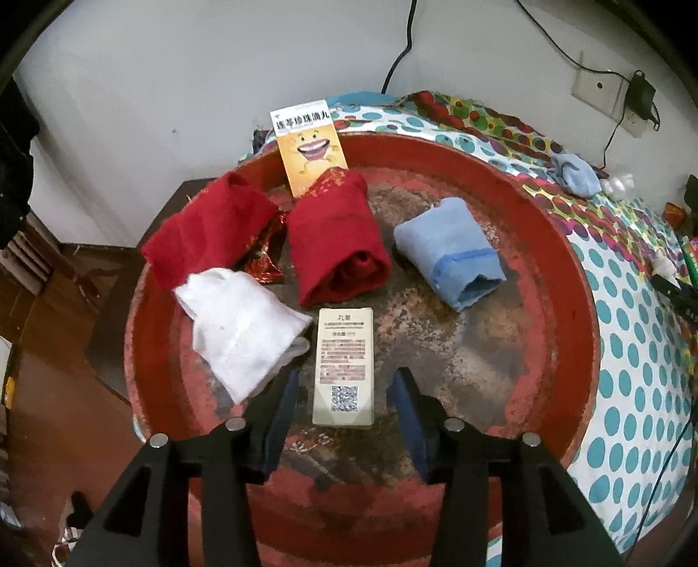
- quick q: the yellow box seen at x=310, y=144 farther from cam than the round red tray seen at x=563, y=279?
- Yep
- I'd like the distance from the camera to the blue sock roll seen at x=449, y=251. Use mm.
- About 142 millimeters
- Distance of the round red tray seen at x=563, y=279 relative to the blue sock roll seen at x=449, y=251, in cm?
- About 10.2 centimeters
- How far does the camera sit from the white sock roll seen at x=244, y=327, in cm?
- About 12.3 centimeters
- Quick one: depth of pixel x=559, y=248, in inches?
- About 5.9 inches
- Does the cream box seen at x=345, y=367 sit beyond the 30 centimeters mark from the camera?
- Nope
